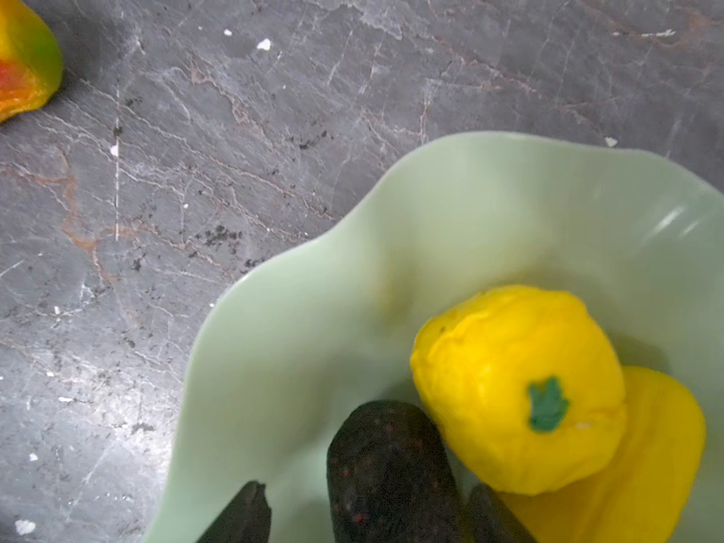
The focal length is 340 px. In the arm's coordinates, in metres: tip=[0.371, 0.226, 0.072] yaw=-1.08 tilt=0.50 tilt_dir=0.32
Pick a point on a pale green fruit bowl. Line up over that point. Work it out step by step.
Pale green fruit bowl: at (482, 211)
Spot straight below the gripper: (370, 491)
Gap right in the picture ≈ 0.037 m
Gap up in the picture ≈ 0.079 m
Picture right, in the arm's axes = (cos(yaw), sin(yaw)) = (cos(-1.08), sin(-1.08)) = (0.471, -0.882)
Picture up, in the arm's axes = (-sin(yaw), cos(yaw)) = (0.882, 0.471)
Move = gap right × picture right + gap up × picture up = 0.037 × (0.471, -0.882) + 0.079 × (0.882, 0.471) = (0.087, 0.005) m
Goal = tip + move = (0.371, 0.226) + (0.087, 0.005) = (0.458, 0.231) m
Distance to move = √(0.087² + 0.005²) = 0.087 m
Lined up already (within 0.02 m)? 0.087 ≥ 0.02, so no
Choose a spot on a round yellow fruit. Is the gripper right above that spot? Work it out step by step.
Round yellow fruit: at (510, 378)
Spot straight below the gripper: (370, 491)
Gap right in the picture ≈ 0.039 m
Gap up in the picture ≈ 0.030 m
Picture right, in the arm's axes = (cos(yaw), sin(yaw)) = (cos(-1.08), sin(-1.08)) = (0.471, -0.882)
Picture up, in the arm's axes = (-sin(yaw), cos(yaw)) = (0.882, 0.471)
Move = gap right × picture right + gap up × picture up = 0.039 × (0.471, -0.882) + 0.030 × (0.882, 0.471) = (0.045, -0.020) m
Goal = tip + move = (0.371, 0.226) + (0.045, -0.020) = (0.416, 0.206) m
Distance to move = √(0.045² + (-0.020)²) = 0.049 m
Lined up (within 0.02 m)? 0.049 ≥ 0.02, so no
